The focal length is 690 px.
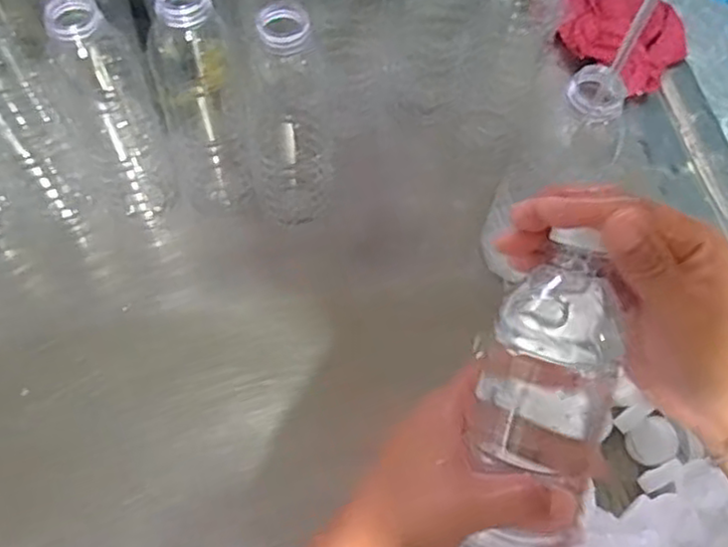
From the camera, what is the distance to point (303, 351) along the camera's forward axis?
54.6cm

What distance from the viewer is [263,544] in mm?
480

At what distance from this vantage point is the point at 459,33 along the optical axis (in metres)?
0.57

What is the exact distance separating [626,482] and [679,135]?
1.055 feet

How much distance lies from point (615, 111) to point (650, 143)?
0.882 feet

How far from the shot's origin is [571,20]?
65.3 cm

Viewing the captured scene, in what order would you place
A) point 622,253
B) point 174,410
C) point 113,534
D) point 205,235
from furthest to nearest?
point 205,235 → point 174,410 → point 113,534 → point 622,253

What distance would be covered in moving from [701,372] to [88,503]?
16.60 inches

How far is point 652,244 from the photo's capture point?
0.955 ft

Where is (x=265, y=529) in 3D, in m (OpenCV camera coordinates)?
(-0.070, 0.180, 0.485)

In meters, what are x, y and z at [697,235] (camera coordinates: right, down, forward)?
(0.142, -0.016, 0.298)

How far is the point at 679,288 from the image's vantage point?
29.5cm

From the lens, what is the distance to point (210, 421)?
1.746ft

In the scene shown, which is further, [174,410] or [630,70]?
[630,70]

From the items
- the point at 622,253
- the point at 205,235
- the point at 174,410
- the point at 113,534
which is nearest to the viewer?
the point at 622,253

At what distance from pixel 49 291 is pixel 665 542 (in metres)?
0.50

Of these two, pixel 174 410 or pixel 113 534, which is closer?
pixel 113 534

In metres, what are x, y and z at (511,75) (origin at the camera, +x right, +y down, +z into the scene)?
(0.123, -0.166, 0.581)

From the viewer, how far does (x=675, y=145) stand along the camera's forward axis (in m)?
0.63

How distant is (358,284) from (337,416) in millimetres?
112

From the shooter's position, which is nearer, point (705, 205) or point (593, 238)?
point (593, 238)

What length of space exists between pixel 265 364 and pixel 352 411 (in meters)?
0.08

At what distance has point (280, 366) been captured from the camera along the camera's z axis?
54.6 cm
